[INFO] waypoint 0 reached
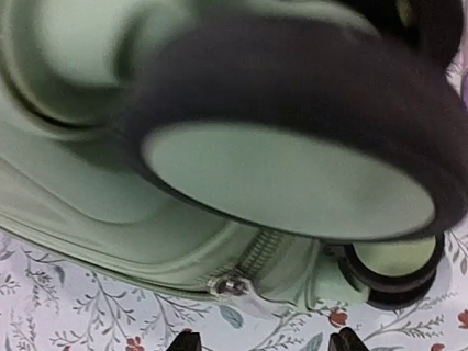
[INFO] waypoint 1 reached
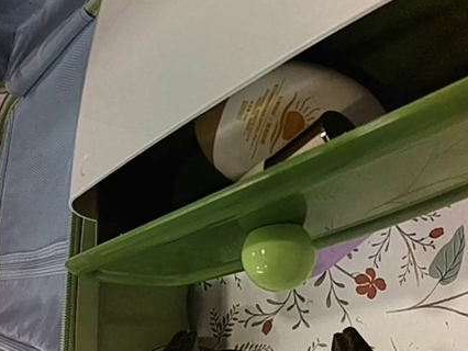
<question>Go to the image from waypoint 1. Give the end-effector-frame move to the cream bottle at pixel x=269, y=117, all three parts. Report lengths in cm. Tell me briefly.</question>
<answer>Approximately 0.3 centimetres to the right, 3.7 centimetres up and 8.0 centimetres forward.</answer>
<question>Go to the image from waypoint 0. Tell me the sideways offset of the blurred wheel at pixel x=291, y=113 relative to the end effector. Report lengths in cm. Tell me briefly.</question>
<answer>0.2 centimetres to the right, roughly.</answer>
